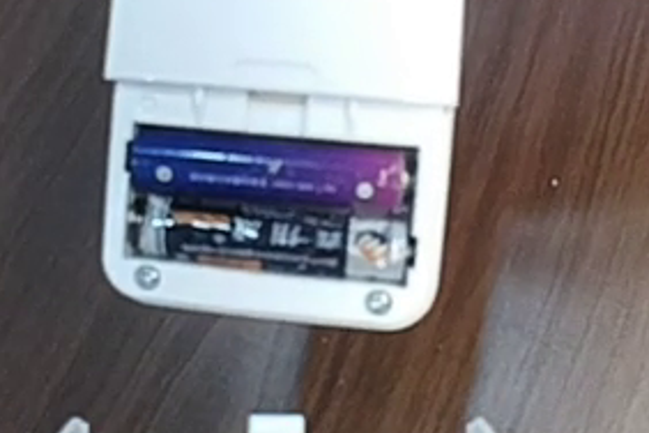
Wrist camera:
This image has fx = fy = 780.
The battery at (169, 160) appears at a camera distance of 119 millimeters.
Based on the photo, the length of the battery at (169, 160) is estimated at 44 millimeters.
